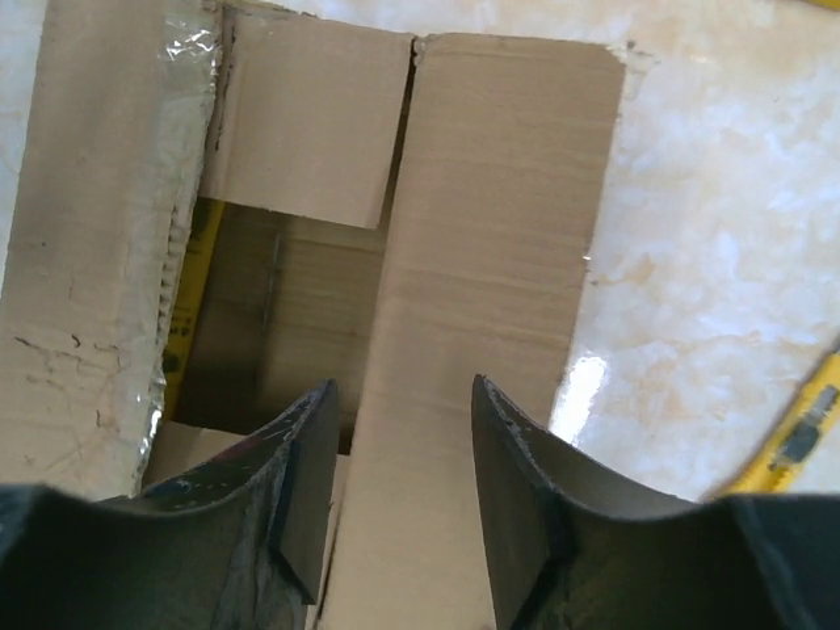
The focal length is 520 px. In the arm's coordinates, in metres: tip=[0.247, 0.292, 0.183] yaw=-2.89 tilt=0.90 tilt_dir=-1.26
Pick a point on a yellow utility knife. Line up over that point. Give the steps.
Yellow utility knife: pixel (811, 414)
Where the gripper would land: (419, 372)
Error right in the image ≈ 0.224 m
Error up in the image ≈ -0.029 m
Image right, in the arm's axes = (cos(yaw), sin(yaw)) = (cos(-2.89), sin(-2.89)) = (-0.969, -0.249)
Image up, in the arm's axes = (-sin(yaw), cos(yaw)) = (0.249, -0.969)
Move = error right * image right + error up * image up = 0.224 * (-0.969, -0.249) + (-0.029) * (0.249, -0.969) = (-0.224, -0.028) m
New position = tip + move = (0.247, 0.292) + (-0.224, -0.028) = (0.023, 0.264) m
Distance to move = sqrt((-0.224)^2 + (-0.028)^2) = 0.226 m
Already lined up (within 0.02 m)? 0.226 >= 0.02, so no
